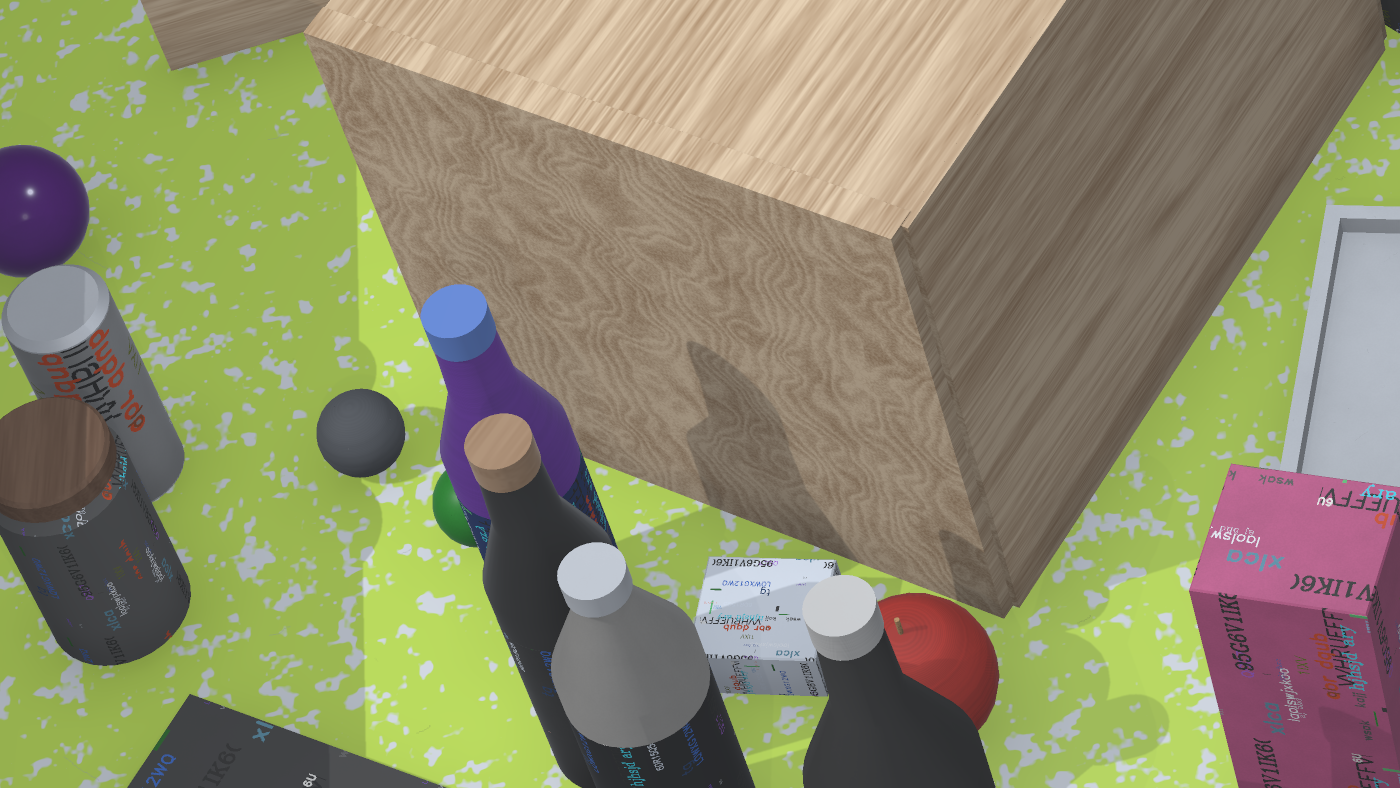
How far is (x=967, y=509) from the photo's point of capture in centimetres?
254.2

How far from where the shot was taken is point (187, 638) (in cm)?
270.2

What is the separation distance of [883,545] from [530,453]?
0.247 m

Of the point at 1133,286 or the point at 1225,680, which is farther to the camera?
the point at 1133,286

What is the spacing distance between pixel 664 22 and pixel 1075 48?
0.181 metres

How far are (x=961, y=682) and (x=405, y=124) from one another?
0.354 meters

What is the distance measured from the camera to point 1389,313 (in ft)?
8.734

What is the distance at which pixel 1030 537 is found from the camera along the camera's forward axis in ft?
8.512

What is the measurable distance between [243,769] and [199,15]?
461 millimetres

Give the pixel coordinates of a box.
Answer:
(761,624)

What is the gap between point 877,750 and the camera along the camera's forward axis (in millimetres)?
2299

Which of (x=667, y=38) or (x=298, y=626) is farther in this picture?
(x=298, y=626)

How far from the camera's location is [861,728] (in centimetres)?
229.5

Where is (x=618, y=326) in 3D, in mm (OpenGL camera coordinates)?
(-37, 31, -2590)

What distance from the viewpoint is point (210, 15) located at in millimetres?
2901

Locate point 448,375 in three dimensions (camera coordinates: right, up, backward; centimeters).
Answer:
(-11.1, 0.8, -250.2)

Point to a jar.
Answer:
[87,534]

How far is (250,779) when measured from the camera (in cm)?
262.1

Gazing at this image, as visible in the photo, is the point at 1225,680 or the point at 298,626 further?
the point at 298,626
